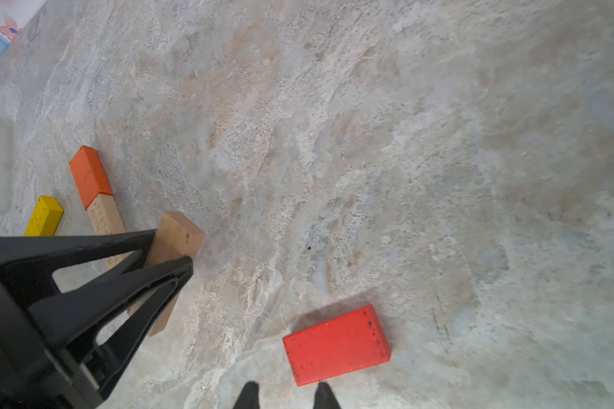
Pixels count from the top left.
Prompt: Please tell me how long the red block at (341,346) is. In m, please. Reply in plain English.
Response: 0.062 metres.

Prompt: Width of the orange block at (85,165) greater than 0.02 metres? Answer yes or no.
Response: yes

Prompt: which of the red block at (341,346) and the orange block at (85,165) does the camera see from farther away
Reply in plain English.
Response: The orange block is deeper.

